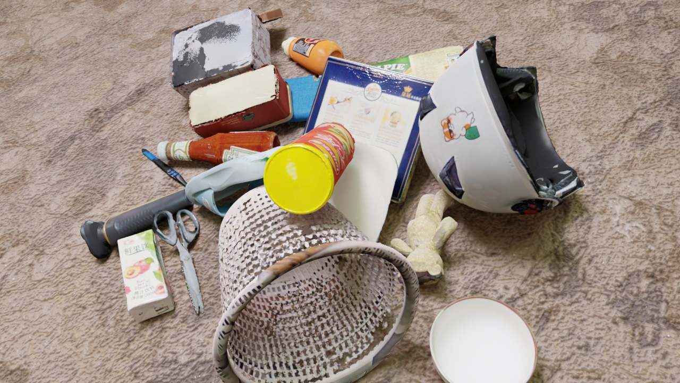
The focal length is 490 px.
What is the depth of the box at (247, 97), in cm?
83.7
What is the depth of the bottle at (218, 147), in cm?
81.6
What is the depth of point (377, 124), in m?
0.717
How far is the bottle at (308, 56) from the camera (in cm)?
95.7
